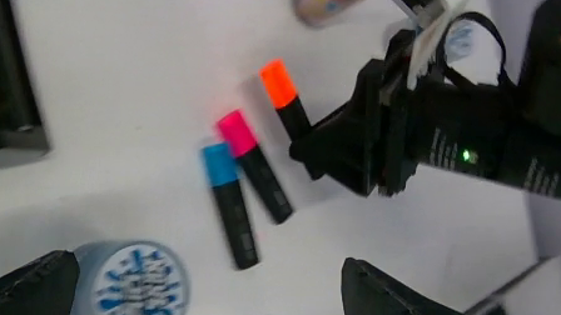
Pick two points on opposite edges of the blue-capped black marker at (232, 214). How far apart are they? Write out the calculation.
True size ~ 10.3 cm
Opposite edges: (215, 144), (246, 267)
Size in pixels = sqrt((246 - 215)**2 + (267 - 144)**2) = 127 px
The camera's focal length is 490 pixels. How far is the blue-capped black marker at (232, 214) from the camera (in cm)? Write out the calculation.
Distance = focal length * true size / size in pixels = 490 * 10.3 / 127 = 39.7 cm
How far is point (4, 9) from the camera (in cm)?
27.9
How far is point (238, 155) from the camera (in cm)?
40.7
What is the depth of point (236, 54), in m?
0.427
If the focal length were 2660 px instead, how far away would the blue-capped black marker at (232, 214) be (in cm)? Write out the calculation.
Distance = focal length * true size / size in pixels = 2660 * 10.3 / 127 = 215.7 cm
